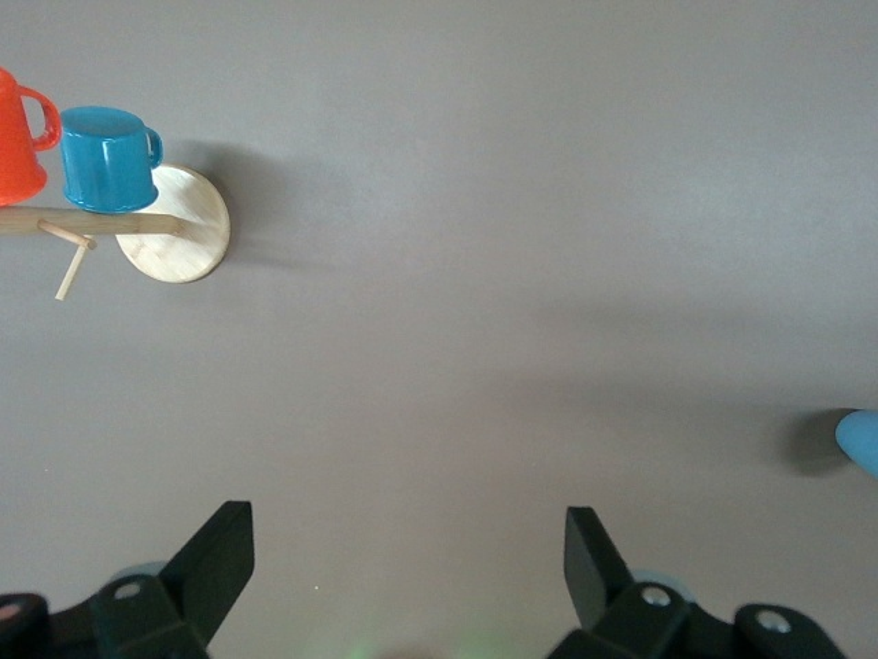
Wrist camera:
> How far would the fingers have to move in a straight line to touch the blue cup located at (x=111, y=154)? Give it in centimeters.
44 cm
